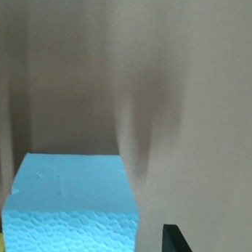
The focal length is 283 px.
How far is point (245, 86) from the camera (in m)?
0.168
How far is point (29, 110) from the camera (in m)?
0.165
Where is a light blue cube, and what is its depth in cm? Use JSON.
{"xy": [71, 235], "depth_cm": 12.1}
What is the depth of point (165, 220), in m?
0.198
